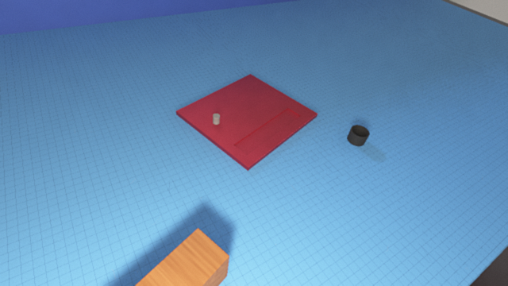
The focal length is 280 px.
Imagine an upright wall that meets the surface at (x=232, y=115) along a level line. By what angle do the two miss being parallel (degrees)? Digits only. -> 90
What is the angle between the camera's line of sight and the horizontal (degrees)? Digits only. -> 45
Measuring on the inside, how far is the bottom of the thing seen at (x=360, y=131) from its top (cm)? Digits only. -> 2.0
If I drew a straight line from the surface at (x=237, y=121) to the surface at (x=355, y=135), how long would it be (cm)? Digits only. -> 22.0
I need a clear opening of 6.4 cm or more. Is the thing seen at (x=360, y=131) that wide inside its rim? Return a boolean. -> False
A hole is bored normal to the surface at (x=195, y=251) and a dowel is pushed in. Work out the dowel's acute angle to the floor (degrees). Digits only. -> 90
